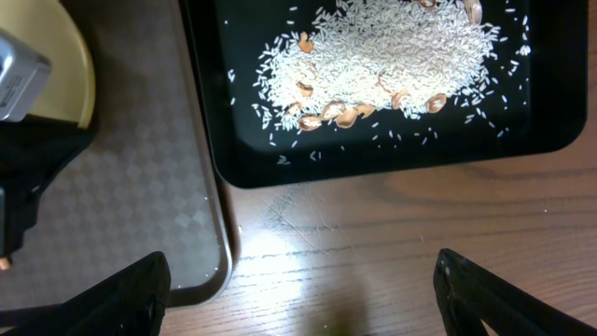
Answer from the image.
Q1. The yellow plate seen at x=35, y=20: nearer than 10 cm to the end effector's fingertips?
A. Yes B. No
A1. B

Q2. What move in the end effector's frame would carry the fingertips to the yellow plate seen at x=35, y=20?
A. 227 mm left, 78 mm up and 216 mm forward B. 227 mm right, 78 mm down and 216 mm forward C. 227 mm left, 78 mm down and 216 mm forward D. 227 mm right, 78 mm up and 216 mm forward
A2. A

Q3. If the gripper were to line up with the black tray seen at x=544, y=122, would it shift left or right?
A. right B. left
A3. A

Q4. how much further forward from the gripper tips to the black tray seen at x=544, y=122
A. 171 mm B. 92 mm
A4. A

